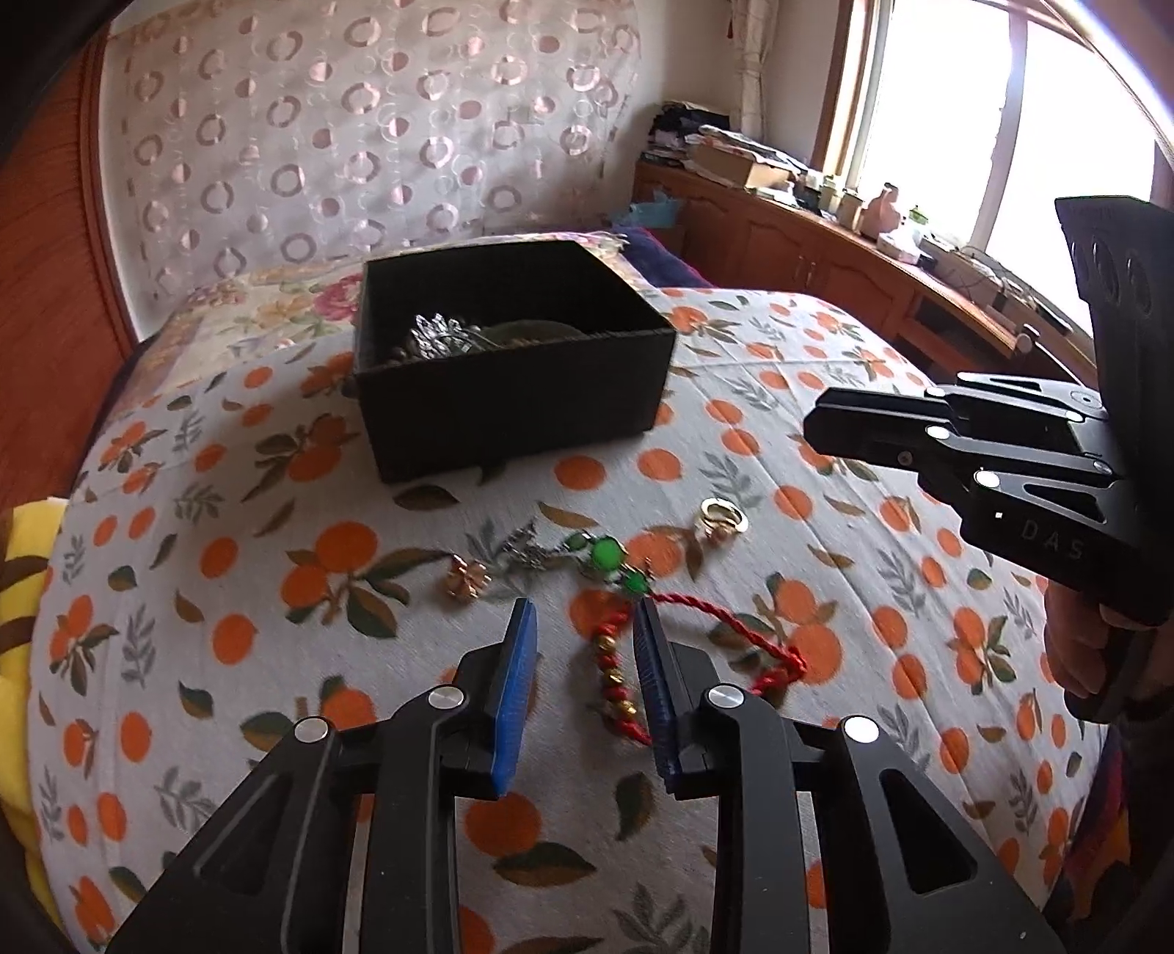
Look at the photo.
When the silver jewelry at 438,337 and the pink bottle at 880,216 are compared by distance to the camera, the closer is the silver jewelry.
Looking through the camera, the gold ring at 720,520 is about 17.7 cm away.
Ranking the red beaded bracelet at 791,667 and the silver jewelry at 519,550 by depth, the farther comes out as the silver jewelry.
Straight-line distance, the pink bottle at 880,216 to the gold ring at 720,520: 162.6 cm.
